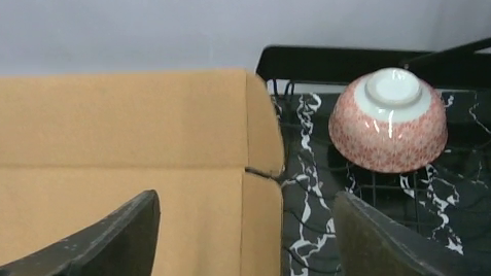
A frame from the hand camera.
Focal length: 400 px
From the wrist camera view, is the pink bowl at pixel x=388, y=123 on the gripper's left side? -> no
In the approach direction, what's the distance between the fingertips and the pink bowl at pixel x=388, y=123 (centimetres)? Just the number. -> 17.0
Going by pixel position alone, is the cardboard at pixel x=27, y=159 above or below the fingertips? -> above
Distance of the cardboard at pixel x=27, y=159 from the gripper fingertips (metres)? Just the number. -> 0.183
